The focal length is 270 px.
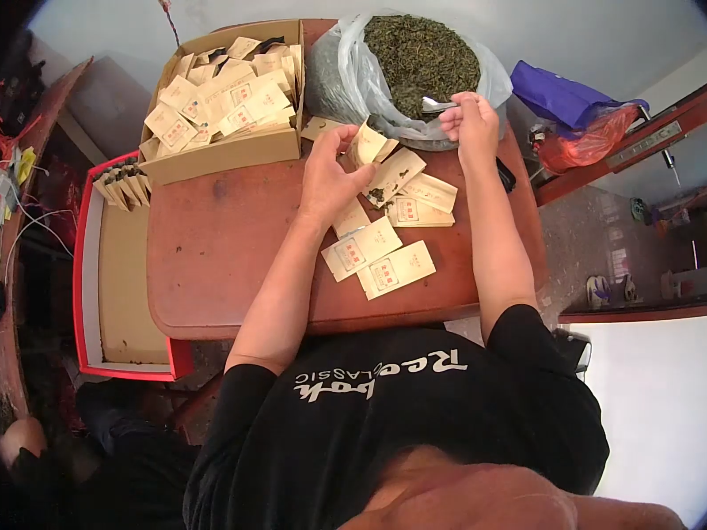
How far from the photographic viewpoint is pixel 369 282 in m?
0.402

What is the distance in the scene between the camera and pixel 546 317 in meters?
1.288

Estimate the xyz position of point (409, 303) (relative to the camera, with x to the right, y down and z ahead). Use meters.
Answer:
(0.086, 0.060, 0.409)

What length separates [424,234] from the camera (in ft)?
1.381

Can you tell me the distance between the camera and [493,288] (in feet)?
1.140

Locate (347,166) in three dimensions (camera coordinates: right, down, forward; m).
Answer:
(-0.010, -0.149, 0.394)

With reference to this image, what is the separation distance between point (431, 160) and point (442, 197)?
93 millimetres

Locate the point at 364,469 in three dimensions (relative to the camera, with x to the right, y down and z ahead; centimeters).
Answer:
(0.6, 14.9, 15.7)

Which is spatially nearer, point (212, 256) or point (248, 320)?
point (248, 320)

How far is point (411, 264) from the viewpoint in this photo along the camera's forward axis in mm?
398

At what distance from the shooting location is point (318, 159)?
0.315 metres

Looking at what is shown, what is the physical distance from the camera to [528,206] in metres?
0.466

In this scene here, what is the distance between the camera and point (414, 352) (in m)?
0.279

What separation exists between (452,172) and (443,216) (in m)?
0.097

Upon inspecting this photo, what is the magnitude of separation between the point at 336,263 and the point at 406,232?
120 mm

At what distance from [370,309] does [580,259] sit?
184.8cm

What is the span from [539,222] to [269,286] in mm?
529

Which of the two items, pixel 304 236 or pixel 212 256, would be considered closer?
pixel 304 236

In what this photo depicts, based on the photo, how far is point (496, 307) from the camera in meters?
0.341

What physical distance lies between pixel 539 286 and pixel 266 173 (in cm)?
55.7
